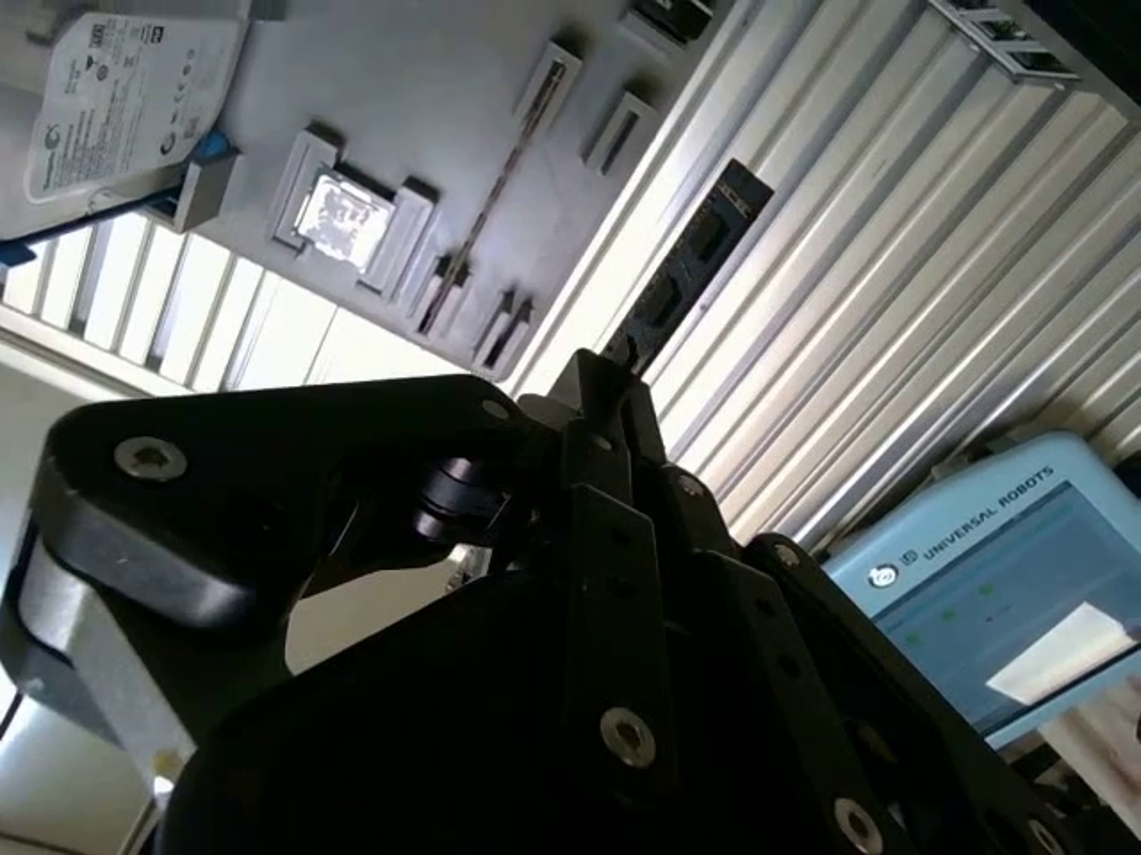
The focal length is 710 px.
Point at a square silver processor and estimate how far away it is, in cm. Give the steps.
Pixel: (343, 218)
Edges: (305, 201), (380, 238)
Size in the image = sqrt((380 - 305)^2 + (238 - 201)^2) = 84 px
Physical size: about 3.6 cm
Distance from the camera = focal length * physical size / size in the image = 710 * 3.6 / 84 = 30.4 cm
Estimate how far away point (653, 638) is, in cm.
7.7
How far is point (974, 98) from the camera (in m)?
0.313
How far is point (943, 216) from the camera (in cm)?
33.9
